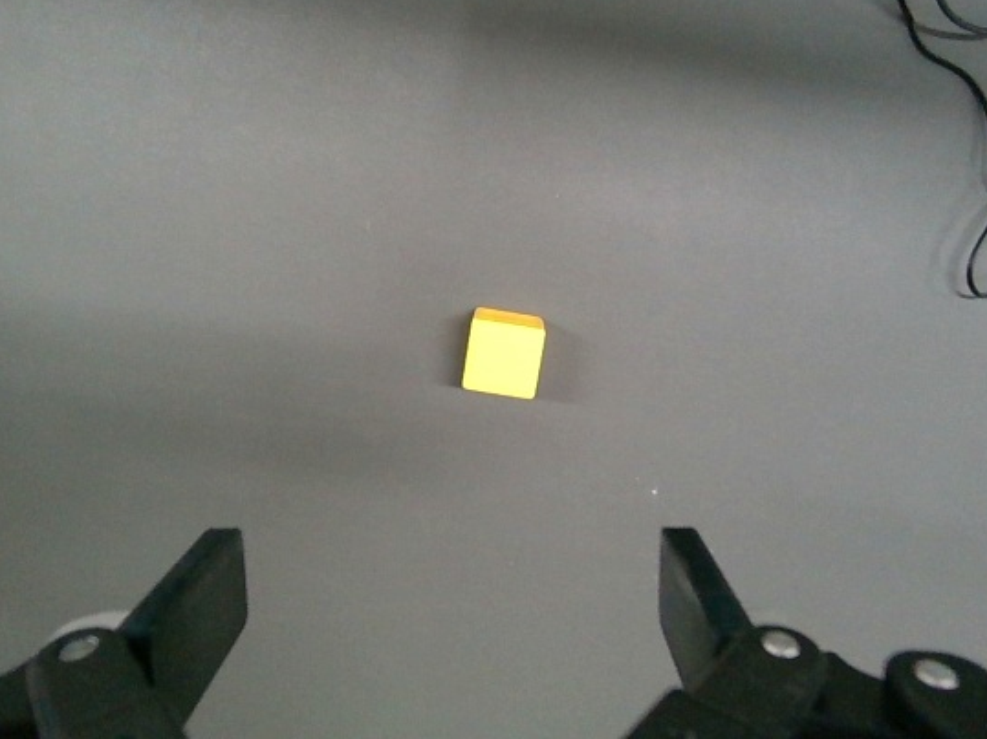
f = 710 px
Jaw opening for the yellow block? 5.1 cm
